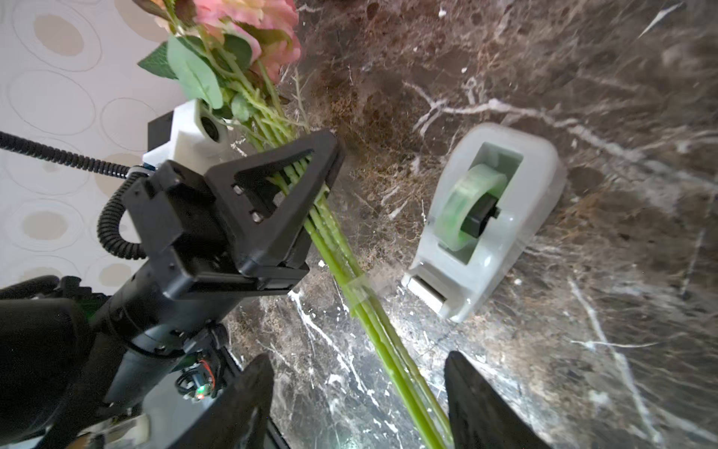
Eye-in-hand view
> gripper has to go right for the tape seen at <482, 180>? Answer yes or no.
yes
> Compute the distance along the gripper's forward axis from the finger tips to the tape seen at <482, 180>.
about 6.9 cm
